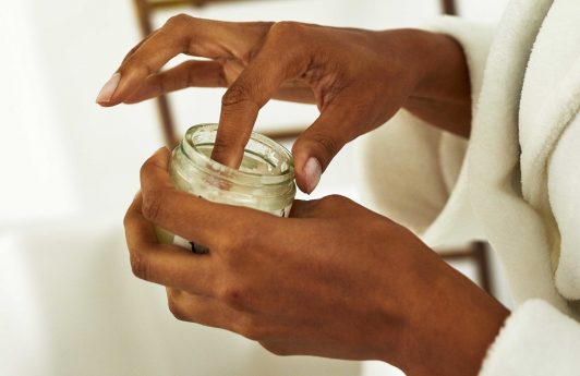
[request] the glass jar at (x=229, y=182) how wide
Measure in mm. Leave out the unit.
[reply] 61
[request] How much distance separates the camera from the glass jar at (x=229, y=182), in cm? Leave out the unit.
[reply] 53.6
